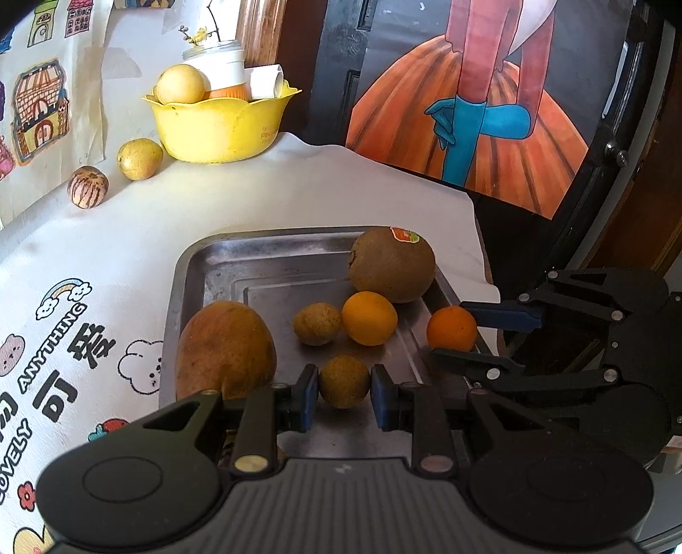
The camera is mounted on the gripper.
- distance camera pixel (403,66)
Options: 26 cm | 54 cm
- 54 cm
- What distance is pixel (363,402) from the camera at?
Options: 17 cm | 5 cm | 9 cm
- 17 cm
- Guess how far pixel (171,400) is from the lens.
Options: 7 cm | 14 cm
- 14 cm
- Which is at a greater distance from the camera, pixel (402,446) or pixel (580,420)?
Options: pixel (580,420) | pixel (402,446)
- pixel (402,446)
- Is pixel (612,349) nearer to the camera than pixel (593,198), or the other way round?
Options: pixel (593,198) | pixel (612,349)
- pixel (612,349)
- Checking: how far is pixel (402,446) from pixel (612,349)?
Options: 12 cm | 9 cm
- 12 cm
